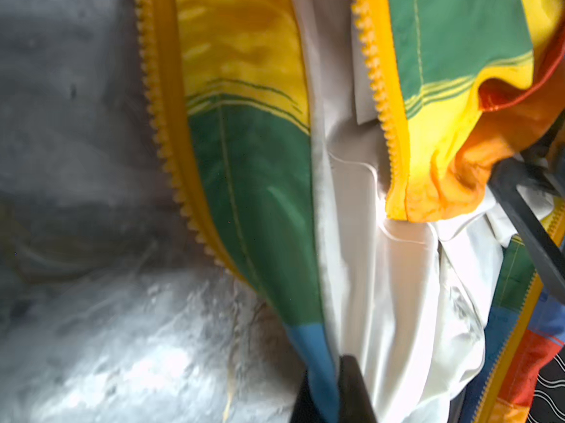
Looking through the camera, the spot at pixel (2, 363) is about 9.1cm away.
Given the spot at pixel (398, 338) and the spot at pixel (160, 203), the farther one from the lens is the spot at pixel (398, 338).
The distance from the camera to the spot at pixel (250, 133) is 10.1cm.
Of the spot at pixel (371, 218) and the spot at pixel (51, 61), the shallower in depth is the spot at pixel (51, 61).
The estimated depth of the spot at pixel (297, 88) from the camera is 10.5cm.
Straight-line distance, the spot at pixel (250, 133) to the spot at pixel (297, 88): 2.1cm.
